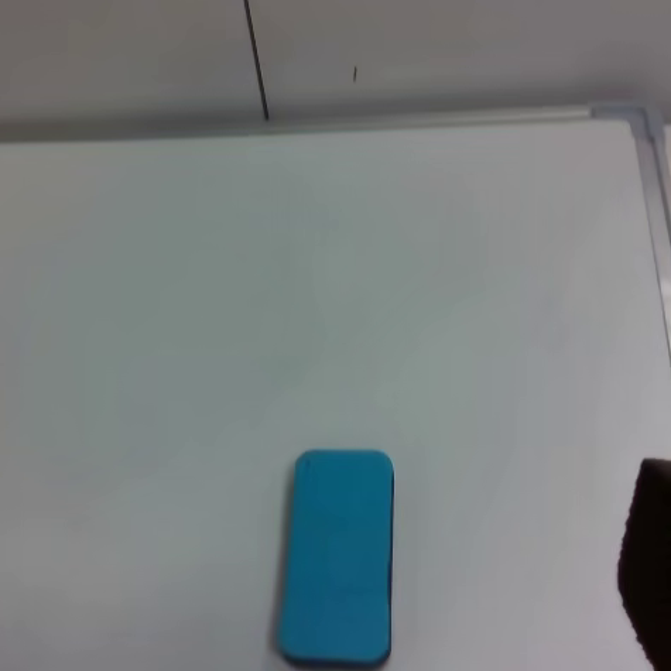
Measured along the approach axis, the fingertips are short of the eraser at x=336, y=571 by 24.8 centimetres.
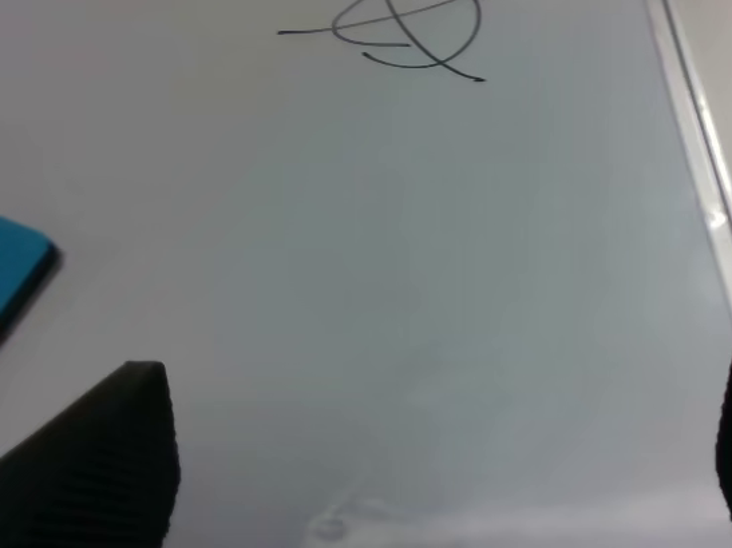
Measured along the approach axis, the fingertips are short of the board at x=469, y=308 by 26.1 centimetres.
